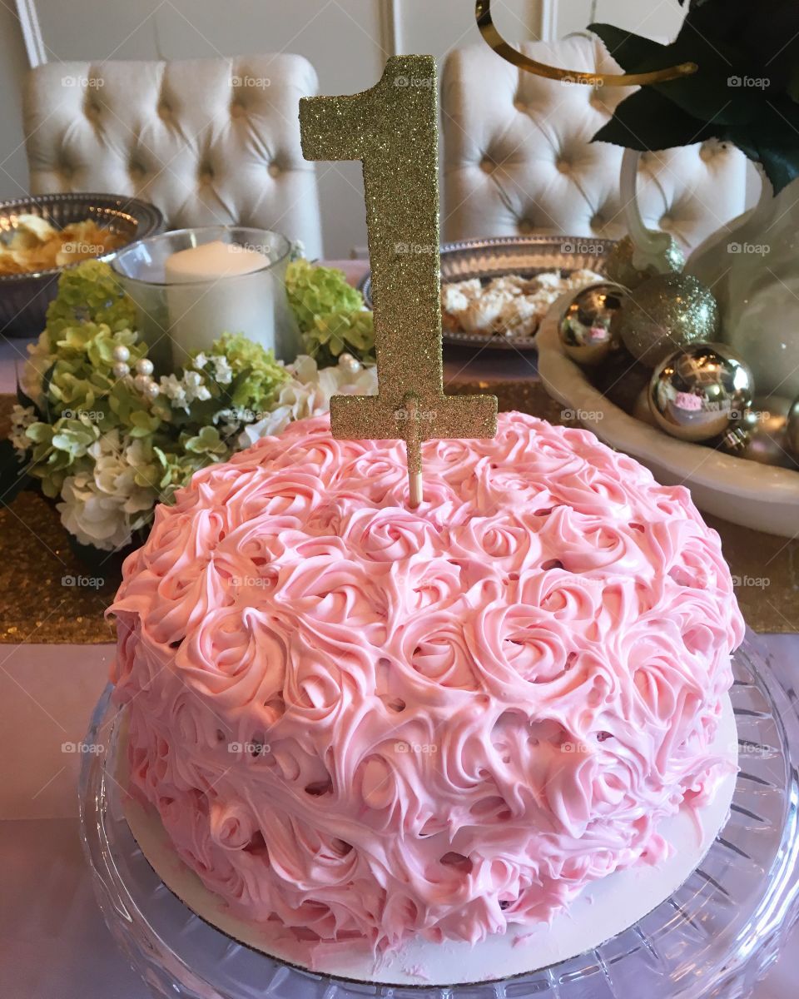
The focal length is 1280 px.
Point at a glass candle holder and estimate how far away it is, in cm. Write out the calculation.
Pixel: (210, 290)
Edge pixels: (120, 281), (285, 295)
Size in pixels = sqrt((285 - 120)^2 + (295 - 281)^2) = 166 px
True size ≈ 10.6 cm
Distance from the camera = focal length * true size / size in pixels = 1280 * 10.6 / 166 = 81.7 cm
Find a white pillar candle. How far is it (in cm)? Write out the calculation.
Pixel: (218, 296)
Edge pixels: (169, 318), (271, 274)
Size in pixels = sqrt((271 - 169)^2 + (318 - 274)^2) = 111 px
True size ≈ 7.0 cm
Distance from the camera = focal length * true size / size in pixels = 1280 * 7.0 / 111 = 80.7 cm
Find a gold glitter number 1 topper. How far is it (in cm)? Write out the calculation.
Pixel: (399, 260)
Edge pixels: (388, 64), (419, 499)
Size in pixels = sqrt((419 - 388)^2 + (499 - 64)^2) = 436 px
True size ≈ 19.7 cm
Distance from the camera = focal length * true size / size in pixels = 1280 * 19.7 / 436 = 57.8 cm
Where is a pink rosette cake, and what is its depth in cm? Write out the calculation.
Pixel: (420, 678)
Edge pixels: (131, 713), (740, 638)
Size in pixels = sqrt((740 - 131)^2 + (713 - 638)^2) = 614 px
True size ≈ 27.5 cm
Distance from the camera = focal length * true size / size in pixels = 1280 * 27.5 / 614 = 57.3 cm
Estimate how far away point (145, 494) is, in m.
0.756
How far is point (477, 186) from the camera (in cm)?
130.4
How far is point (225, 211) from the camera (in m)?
1.371
